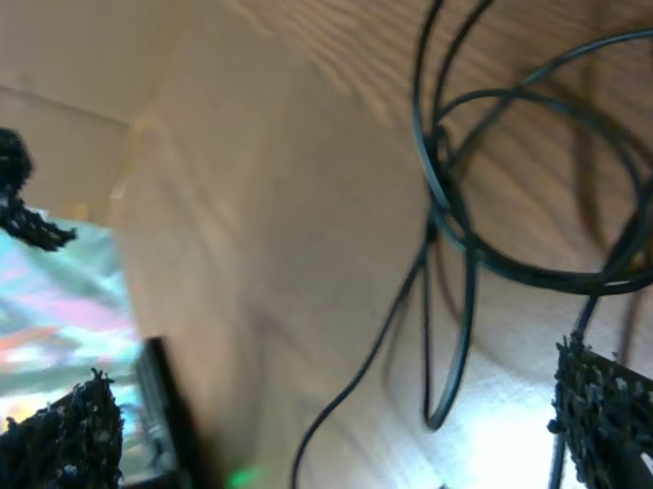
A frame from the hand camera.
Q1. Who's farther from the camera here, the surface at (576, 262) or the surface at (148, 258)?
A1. the surface at (148, 258)

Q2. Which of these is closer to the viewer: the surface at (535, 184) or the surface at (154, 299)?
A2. the surface at (535, 184)

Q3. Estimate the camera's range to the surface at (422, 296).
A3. roughly 283 millimetres

